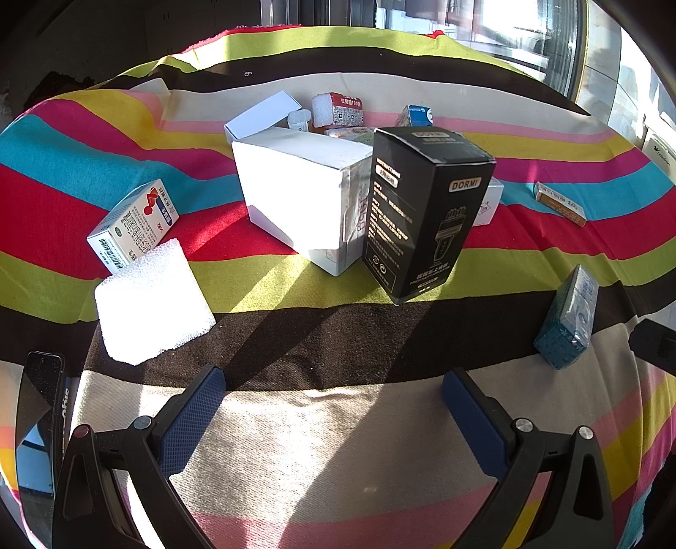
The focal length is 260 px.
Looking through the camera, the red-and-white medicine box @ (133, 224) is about 6.0 inches away.
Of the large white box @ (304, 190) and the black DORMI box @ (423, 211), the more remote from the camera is the large white box.
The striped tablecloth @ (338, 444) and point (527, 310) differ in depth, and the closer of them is the striped tablecloth @ (338, 444).
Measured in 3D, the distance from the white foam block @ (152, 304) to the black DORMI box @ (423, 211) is 5.4 inches.
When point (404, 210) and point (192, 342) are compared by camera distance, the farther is point (192, 342).
